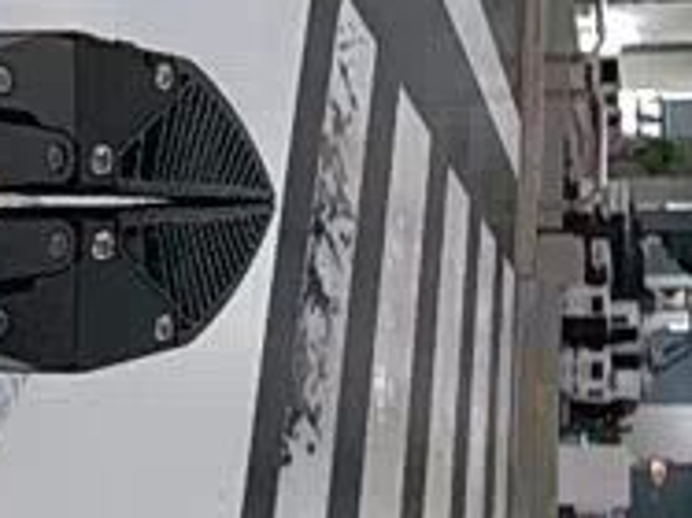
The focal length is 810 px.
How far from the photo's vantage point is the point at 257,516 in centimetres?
236.3

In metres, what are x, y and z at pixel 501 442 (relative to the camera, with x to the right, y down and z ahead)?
(1.156, 1.351, 5.924)

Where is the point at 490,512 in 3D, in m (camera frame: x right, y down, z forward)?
(0.995, 1.724, 5.511)

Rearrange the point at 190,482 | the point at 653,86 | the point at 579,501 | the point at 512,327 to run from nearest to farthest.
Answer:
the point at 190,482, the point at 512,327, the point at 579,501, the point at 653,86

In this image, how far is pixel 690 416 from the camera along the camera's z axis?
12992 millimetres

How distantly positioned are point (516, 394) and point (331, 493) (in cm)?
398.0

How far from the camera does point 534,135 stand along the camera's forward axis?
6900mm

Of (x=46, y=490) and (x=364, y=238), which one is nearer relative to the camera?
(x=46, y=490)

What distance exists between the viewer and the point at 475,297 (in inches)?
199.98

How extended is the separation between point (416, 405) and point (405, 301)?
0.526m

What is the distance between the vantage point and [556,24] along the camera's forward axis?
309.60 inches

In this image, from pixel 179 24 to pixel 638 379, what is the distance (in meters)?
9.840

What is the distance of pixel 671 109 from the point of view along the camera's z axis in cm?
1303.0

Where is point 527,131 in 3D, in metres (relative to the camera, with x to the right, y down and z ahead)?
(1.597, -1.121, 6.888)

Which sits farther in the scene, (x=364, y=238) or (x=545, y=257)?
(x=545, y=257)

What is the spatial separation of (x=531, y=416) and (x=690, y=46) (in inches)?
342.37

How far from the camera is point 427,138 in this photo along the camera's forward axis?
3986 millimetres

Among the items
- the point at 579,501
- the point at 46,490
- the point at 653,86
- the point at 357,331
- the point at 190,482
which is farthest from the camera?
the point at 653,86

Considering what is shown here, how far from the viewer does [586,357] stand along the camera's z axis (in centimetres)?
892.8

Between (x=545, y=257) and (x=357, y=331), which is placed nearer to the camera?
(x=357, y=331)

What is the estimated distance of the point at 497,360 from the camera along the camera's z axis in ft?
18.755

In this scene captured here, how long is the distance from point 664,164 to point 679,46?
2060 mm

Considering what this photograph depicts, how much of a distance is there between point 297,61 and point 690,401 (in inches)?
547.38
